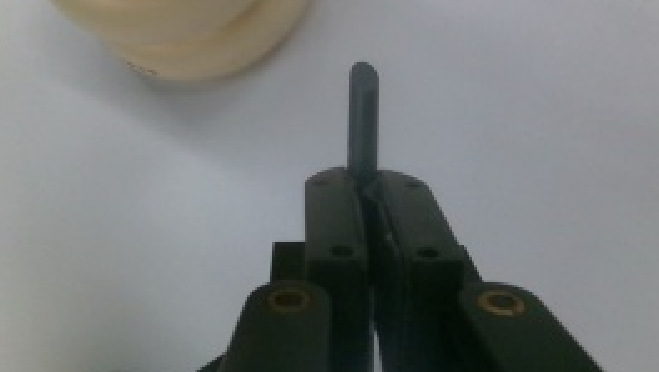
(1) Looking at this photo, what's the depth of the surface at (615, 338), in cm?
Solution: 18.3 cm
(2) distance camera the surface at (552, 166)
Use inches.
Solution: 7.8 in
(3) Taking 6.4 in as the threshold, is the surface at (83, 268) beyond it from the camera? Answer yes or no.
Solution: Yes
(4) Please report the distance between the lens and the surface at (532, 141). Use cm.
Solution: 20.1 cm
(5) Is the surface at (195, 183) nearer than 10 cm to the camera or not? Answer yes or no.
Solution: No
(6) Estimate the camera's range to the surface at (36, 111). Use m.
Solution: 0.240 m
